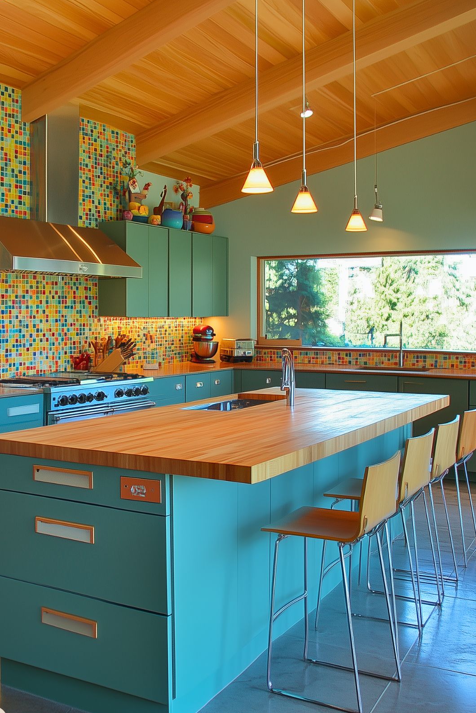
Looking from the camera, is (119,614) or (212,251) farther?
(212,251)

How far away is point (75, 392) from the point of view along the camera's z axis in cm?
519

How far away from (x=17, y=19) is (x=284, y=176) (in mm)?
3527

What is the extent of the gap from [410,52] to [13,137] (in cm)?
313

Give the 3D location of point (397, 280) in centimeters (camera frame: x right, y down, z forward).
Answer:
(158, -76, 710)

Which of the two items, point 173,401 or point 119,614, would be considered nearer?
point 119,614

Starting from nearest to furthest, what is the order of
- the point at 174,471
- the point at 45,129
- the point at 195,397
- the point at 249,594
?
the point at 174,471 < the point at 249,594 < the point at 45,129 < the point at 195,397

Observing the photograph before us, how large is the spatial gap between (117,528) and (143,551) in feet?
0.41

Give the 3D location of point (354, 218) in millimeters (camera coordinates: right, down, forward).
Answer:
(729, -866, 4499)

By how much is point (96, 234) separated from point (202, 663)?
4.24m

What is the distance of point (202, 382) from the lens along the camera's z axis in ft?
22.0

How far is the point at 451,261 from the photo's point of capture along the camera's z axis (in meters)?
6.84

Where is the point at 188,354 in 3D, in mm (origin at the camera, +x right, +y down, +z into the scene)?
(-535, -20, 7736)

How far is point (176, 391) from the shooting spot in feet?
20.8

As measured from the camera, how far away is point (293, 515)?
3.02 meters

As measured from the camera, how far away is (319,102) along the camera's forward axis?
619cm

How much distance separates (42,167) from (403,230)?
3405mm

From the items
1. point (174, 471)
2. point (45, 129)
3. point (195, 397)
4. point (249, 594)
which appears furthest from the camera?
point (195, 397)

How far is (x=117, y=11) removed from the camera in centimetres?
458

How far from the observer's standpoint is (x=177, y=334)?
24.8 ft

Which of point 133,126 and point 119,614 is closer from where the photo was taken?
point 119,614

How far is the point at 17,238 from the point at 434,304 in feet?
13.0

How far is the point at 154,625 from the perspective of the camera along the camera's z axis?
91.5 inches
